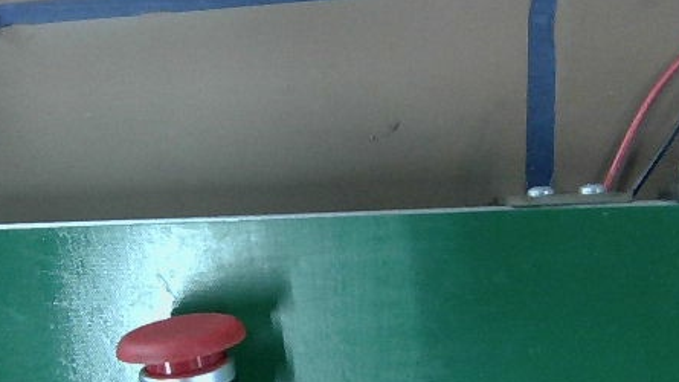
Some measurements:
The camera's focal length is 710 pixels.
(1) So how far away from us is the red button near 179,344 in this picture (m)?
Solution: 0.211m
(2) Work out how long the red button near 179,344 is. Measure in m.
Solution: 0.039m
